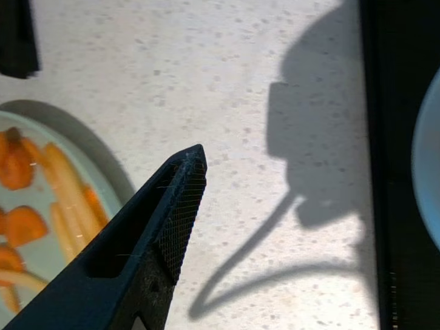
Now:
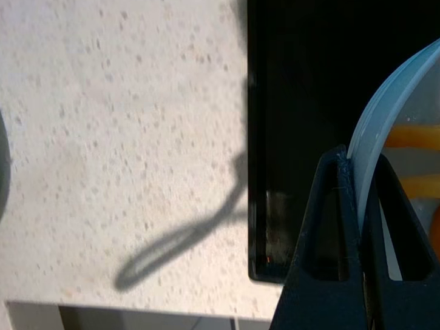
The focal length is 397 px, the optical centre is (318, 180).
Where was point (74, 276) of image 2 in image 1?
out of view
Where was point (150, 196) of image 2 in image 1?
[276, 290]
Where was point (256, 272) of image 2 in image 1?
out of view
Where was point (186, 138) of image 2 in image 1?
[308, 236]
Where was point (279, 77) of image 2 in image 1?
[397, 177]
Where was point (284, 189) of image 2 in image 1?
[408, 284]
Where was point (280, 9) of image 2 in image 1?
[395, 114]
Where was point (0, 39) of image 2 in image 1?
[146, 159]
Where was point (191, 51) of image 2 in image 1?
[309, 157]
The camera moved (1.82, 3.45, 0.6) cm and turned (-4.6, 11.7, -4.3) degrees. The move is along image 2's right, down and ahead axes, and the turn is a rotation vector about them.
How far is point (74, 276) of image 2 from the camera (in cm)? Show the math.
Match in image 1: out of view, so can't triangulate
Depth by eye ~ 25.3 cm
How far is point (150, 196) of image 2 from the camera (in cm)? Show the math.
Match in image 1: (276, 290)
Lens distortion: small
With the camera's turn undone = (276, 290) rotated by (4.6, -11.7, 4.3) degrees = (185, 254)
Disparity in y = 254 - 196 = 58 px
Pixels from centre = 254 - 180 = 74 px
Depth = (focal length * move down - pixels from centre * move ahead) / disparity = (397 * 3.45 - 74 * 0.6) / 58 = (1369.65 - 44.4) / 58 = 1325.25 / 58 = 22.8 cm
